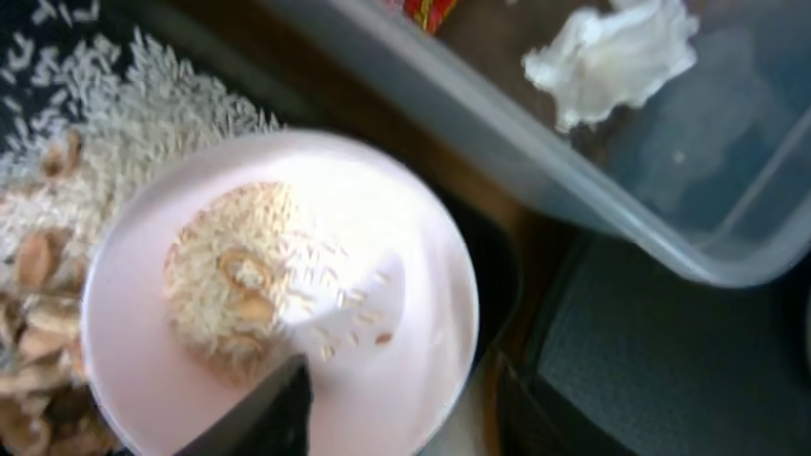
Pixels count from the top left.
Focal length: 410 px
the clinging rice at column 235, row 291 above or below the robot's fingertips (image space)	Above.
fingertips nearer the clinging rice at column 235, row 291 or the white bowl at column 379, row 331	The white bowl.
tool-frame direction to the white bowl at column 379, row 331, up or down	Down.
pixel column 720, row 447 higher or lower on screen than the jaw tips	Lower.
